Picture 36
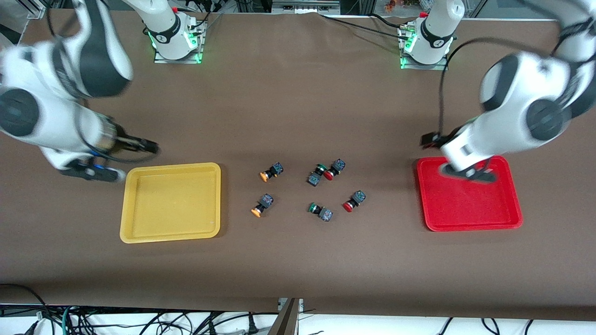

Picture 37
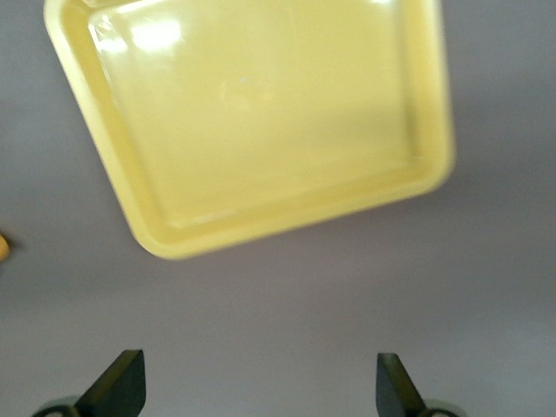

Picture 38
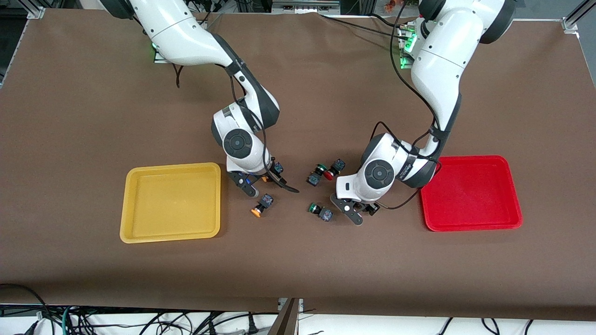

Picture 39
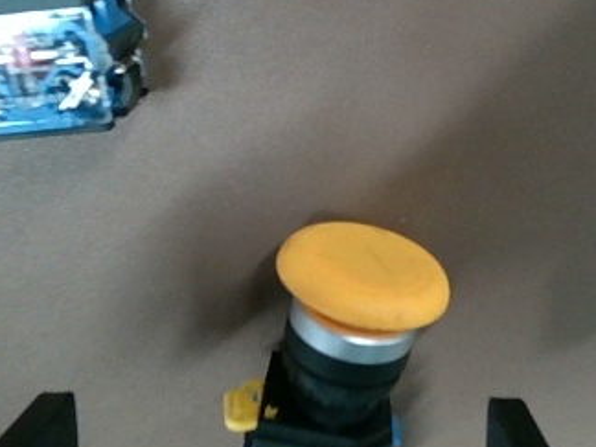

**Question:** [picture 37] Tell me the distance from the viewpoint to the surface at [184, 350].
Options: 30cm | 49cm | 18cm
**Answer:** 49cm

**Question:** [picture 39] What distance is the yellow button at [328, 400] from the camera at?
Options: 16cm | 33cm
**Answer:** 16cm

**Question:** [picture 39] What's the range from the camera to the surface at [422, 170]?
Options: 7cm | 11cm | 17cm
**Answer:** 17cm

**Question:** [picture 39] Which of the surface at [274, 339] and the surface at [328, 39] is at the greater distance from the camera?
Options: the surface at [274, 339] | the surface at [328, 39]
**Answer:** the surface at [274, 339]

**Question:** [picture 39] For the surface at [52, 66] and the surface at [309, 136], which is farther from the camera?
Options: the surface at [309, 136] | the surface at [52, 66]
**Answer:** the surface at [309, 136]

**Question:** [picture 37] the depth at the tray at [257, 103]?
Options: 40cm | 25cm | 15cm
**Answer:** 40cm

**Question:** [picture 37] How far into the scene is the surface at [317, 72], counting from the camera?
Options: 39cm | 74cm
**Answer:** 39cm

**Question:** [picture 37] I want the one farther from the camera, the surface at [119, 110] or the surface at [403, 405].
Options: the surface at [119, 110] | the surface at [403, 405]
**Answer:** the surface at [119, 110]

